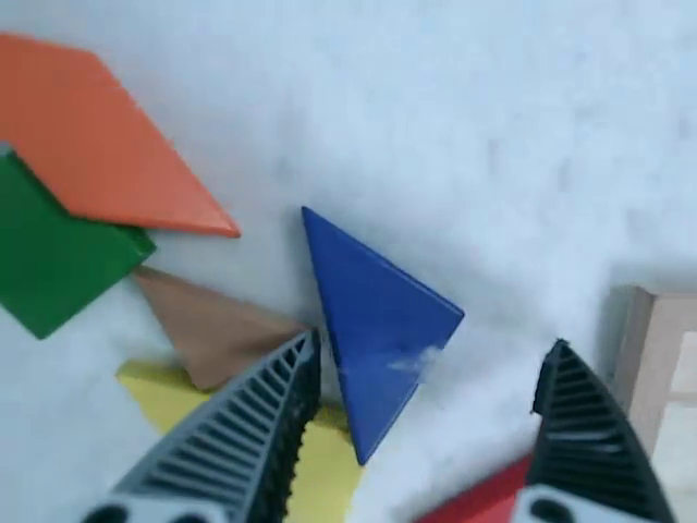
### Give the depth of the point at (102,123) relative to the camera.
(A) 0.045 m
(B) 0.067 m
(C) 0.100 m
C

### how far behind the point at (418,49), depth-wise, is the point at (586,339)?
0.023 m

### How far would I have to move to get from the point at (626,300) to the point at (219,256) in a straight line?
(A) 0.104 m
(B) 0.058 m
A

### Camera-to-point at (626,300) range?
(A) 0.128 m
(B) 0.086 m
A

### Between the point at (102,123) and the point at (505,400), what's the distance?
(A) 0.120 m
(B) 0.179 m
A

### What depth would a depth sensor at the camera report for the point at (505,400)?
(A) 0.232 m
(B) 0.079 m
(C) 0.136 m
C

